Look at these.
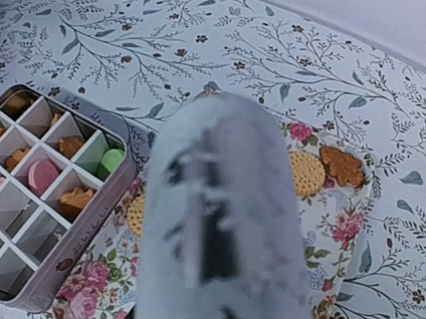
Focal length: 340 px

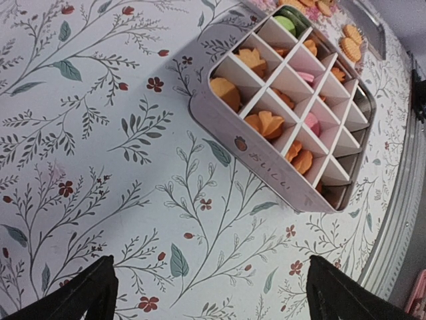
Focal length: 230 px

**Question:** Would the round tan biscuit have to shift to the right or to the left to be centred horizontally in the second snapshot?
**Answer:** Left

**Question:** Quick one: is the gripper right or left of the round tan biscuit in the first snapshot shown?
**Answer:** Left

